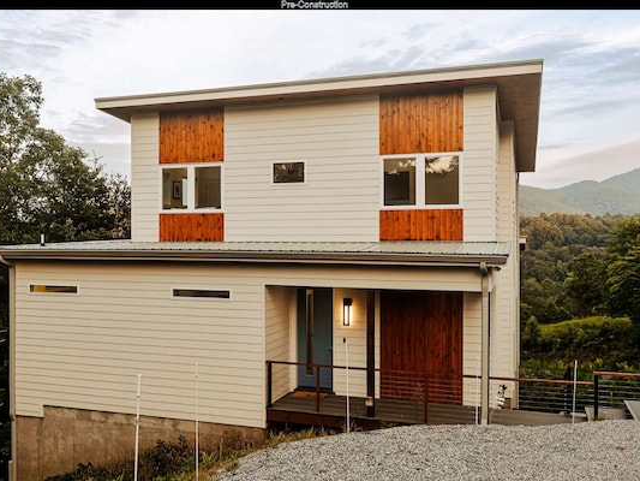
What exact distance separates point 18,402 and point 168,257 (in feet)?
13.3

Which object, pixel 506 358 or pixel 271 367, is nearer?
pixel 271 367

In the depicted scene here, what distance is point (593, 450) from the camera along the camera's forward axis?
624 centimetres

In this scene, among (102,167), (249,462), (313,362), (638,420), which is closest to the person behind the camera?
(249,462)

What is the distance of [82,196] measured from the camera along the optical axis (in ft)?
64.4

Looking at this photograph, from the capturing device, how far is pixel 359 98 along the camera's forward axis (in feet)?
30.7

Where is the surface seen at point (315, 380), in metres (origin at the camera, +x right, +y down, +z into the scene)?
(-0.09, 2.64, 9.66)

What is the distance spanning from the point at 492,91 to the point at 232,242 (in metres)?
5.43

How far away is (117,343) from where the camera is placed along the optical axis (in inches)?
352

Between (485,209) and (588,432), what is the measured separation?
3634 millimetres

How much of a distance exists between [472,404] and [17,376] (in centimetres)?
817

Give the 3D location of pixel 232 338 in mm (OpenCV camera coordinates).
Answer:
(-1445, 1613, 8415)

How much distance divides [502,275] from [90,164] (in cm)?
1646

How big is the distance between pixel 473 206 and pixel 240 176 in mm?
4409

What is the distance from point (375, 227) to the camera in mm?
9261

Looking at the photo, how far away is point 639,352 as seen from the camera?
2131 centimetres

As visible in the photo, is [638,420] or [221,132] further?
[221,132]

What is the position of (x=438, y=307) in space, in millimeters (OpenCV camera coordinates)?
(2070, 1160, 8929)

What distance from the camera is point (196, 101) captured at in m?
9.89

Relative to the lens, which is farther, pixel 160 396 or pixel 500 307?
pixel 500 307

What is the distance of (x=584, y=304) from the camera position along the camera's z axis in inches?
1152

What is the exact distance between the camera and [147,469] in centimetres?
788

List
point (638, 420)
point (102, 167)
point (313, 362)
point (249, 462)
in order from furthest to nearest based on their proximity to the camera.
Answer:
point (102, 167), point (313, 362), point (638, 420), point (249, 462)
